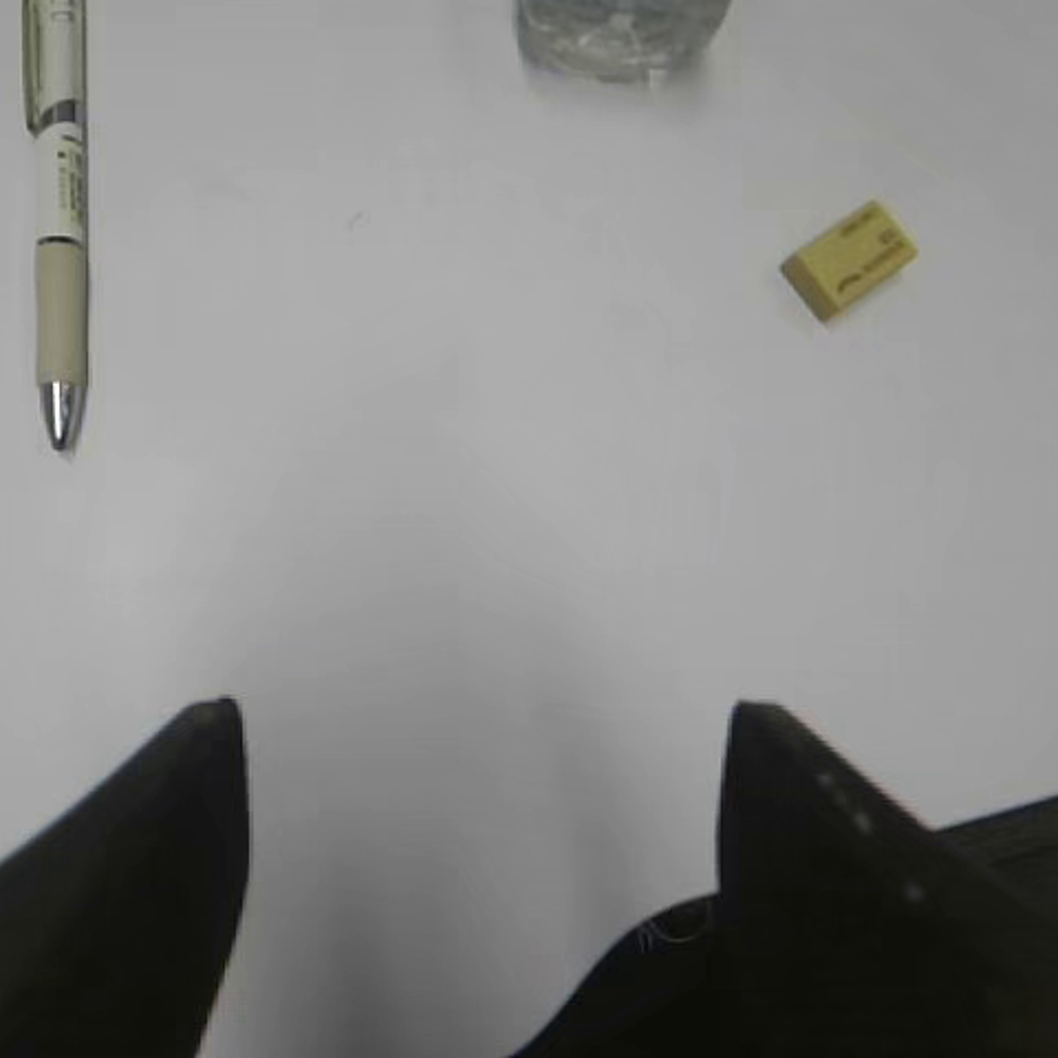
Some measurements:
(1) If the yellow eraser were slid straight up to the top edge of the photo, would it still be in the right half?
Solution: yes
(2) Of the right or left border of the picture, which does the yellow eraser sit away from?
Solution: left
